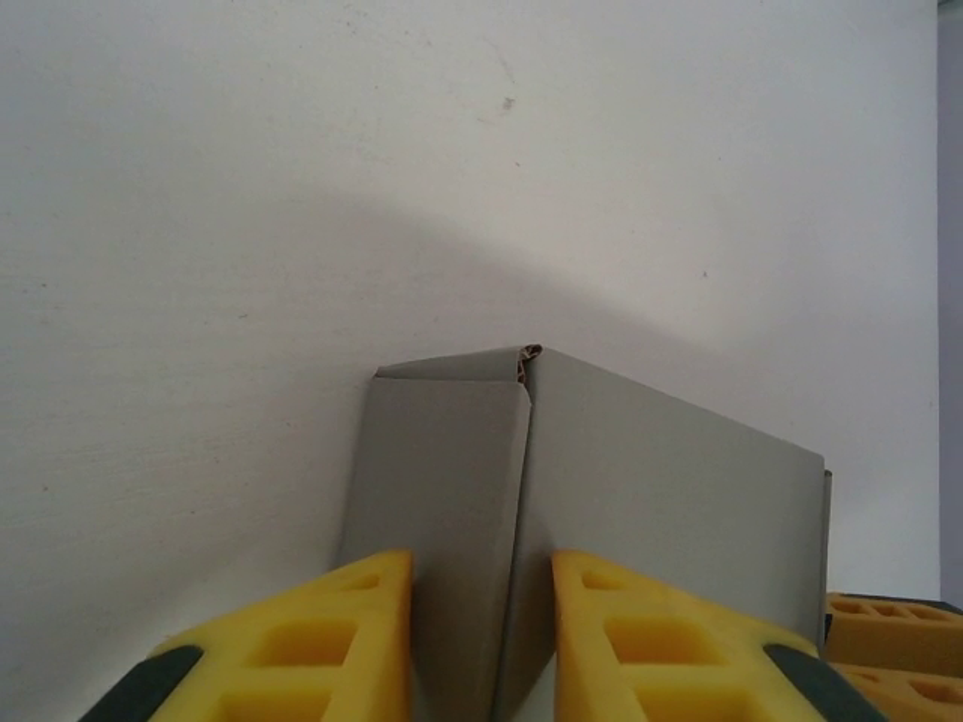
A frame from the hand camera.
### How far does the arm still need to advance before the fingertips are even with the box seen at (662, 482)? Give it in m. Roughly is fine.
About 0.02 m

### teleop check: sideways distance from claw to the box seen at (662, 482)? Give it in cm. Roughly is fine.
Right 3 cm

